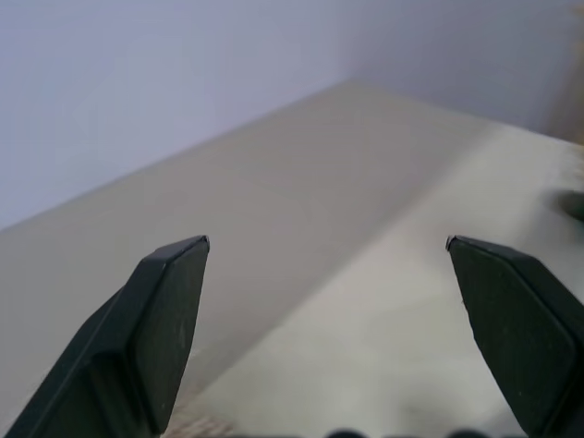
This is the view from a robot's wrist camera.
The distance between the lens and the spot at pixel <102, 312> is 7 cm.
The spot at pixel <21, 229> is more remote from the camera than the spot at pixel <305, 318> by 11 cm.
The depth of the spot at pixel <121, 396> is 6 cm.
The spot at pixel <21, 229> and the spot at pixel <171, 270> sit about 55 cm from each other.
